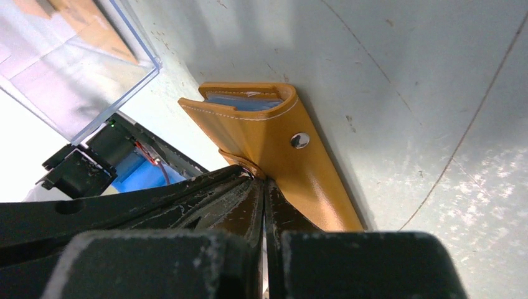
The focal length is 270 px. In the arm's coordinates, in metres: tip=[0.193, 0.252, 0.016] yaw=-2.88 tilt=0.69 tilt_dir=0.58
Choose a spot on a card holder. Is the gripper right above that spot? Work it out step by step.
Card holder: at (264, 136)
Spot straight below the gripper: (280, 162)
Error right in the image ~ 0.002 m
Error up in the image ~ 0.052 m
Image right, in the arm's axes = (cos(yaw), sin(yaw)) = (cos(-2.88), sin(-2.88)) = (-0.966, -0.259)
Image up, in the arm's axes = (-sin(yaw), cos(yaw)) = (0.259, -0.966)
Move = error right * image right + error up * image up = 0.002 * (-0.966, -0.259) + 0.052 * (0.259, -0.966) = (0.012, -0.051) m
Goal = tip + move = (0.193, 0.252) + (0.012, -0.051) = (0.205, 0.201) m
Distance to move = sqrt(0.012**2 + (-0.051)**2) = 0.052 m
Lined up (within 0.02 m)? 0.052 >= 0.02, so no
